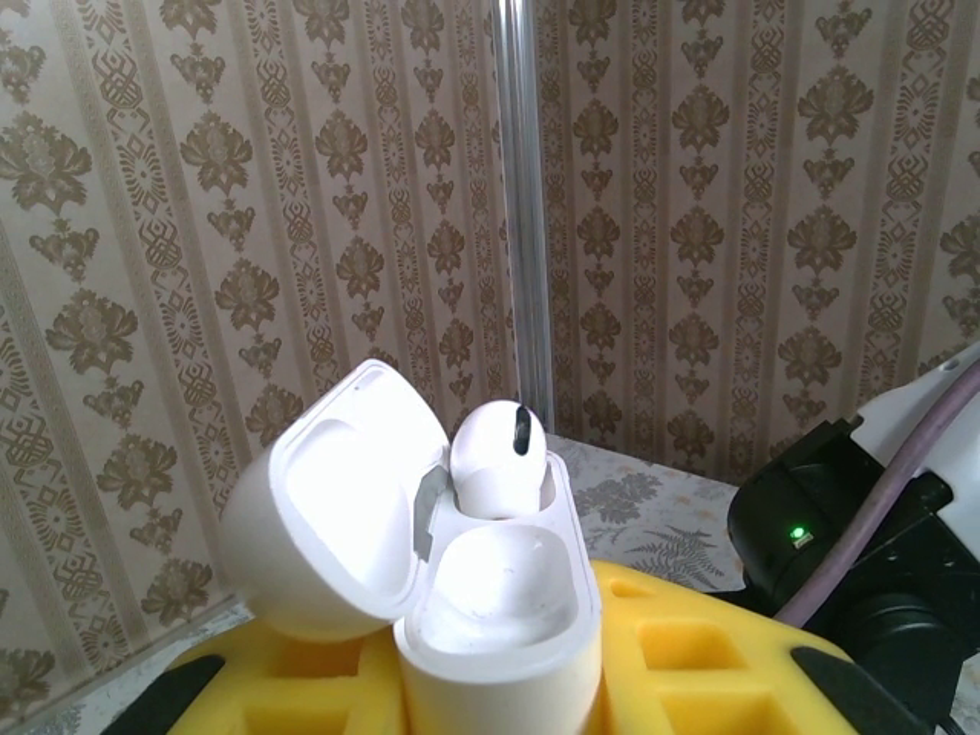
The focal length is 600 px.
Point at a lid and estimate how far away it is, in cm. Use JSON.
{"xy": [348, 467], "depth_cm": 6.5}
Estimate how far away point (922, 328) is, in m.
0.606
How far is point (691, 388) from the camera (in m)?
0.804
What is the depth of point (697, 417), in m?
0.811
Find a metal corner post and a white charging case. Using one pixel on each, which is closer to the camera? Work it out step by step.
Metal corner post: at (536, 317), depth: about 92.2 cm
White charging case: at (348, 542), depth: about 5.6 cm
Comparison: 5.6 < 92.2
Answer: white charging case
